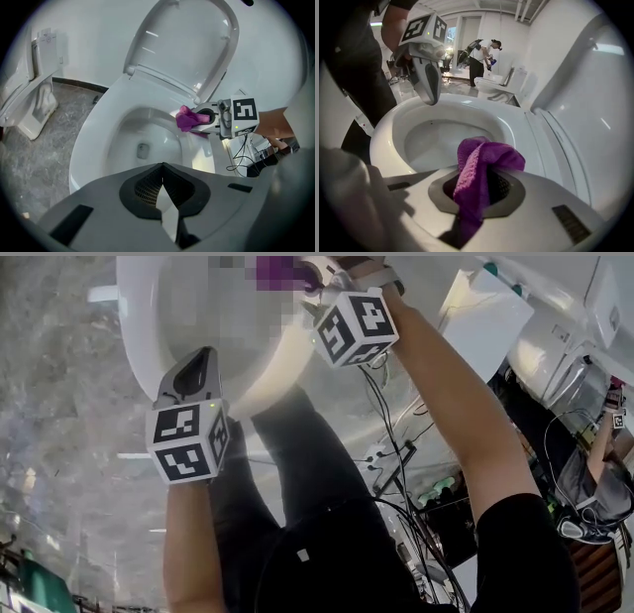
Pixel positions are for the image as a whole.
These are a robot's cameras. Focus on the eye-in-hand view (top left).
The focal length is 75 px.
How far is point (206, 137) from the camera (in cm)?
24.8
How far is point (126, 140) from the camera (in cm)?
37.3
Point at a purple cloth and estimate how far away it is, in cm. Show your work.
Location: (186, 118)
Opposite edges: (187, 131), (195, 112)
Apparent size = sqrt((195 - 187)**2 + (131 - 112)**2) = 21 px
Real size ~ 5.8 cm
Depth = focal length * real size / apparent size = 75 * 5.8 / 21 = 20.7 cm
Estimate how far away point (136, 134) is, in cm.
39.3
